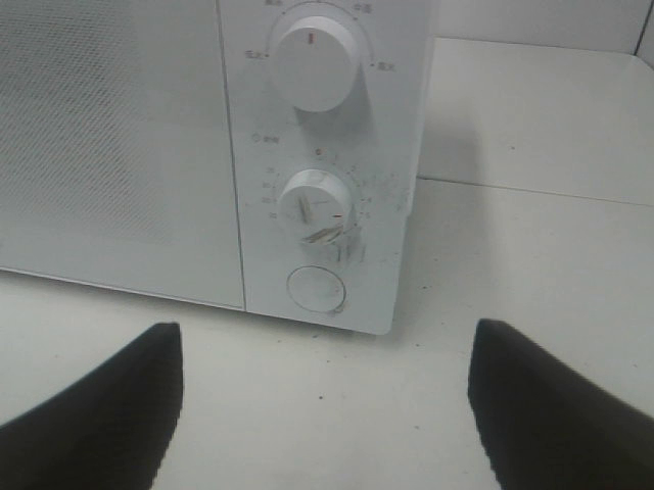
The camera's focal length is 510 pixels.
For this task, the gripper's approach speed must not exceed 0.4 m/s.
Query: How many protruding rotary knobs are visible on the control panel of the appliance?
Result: There are two rotary knobs on the control panel.
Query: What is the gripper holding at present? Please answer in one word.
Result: Nothing
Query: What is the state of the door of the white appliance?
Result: The door of the appliance is shut.
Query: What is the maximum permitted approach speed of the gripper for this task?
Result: 0.4 m/s
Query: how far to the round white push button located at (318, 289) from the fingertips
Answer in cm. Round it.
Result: 19 cm
